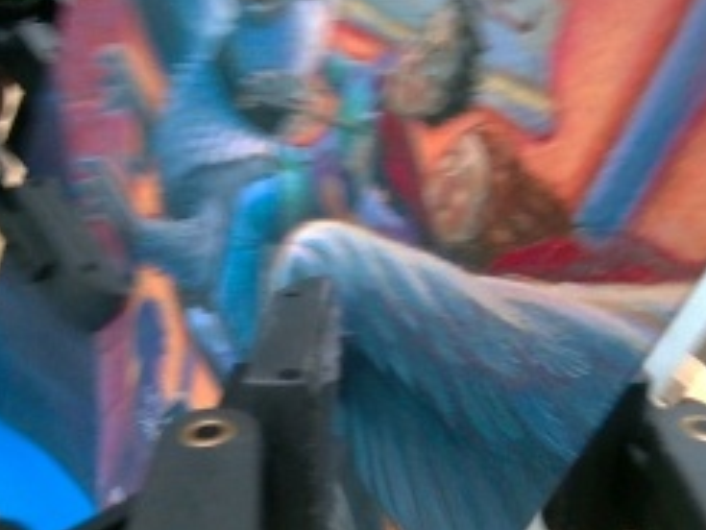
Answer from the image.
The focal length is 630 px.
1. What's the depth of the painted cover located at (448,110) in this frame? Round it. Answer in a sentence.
The estimated depth of the painted cover located at (448,110) from the camera is 4 in.
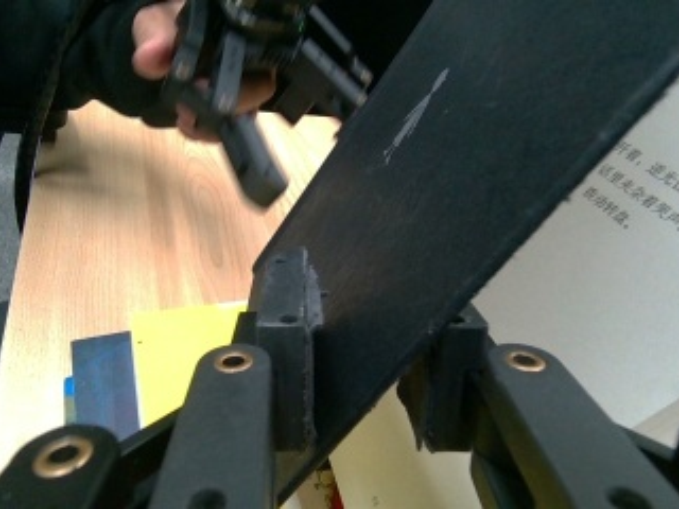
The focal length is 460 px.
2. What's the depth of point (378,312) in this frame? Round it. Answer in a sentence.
The estimated depth of point (378,312) from the camera is 3 in.
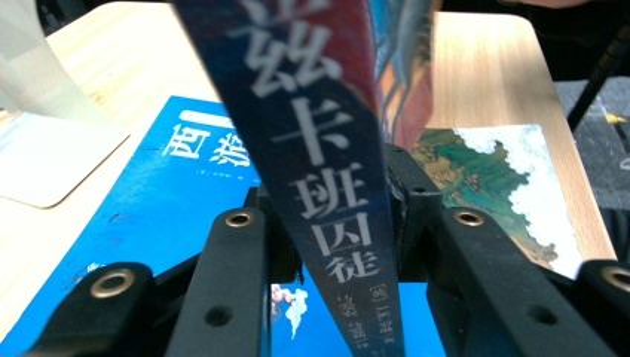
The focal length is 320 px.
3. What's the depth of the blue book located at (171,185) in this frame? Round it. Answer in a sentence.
The estimated depth of the blue book located at (171,185) from the camera is 7 in.
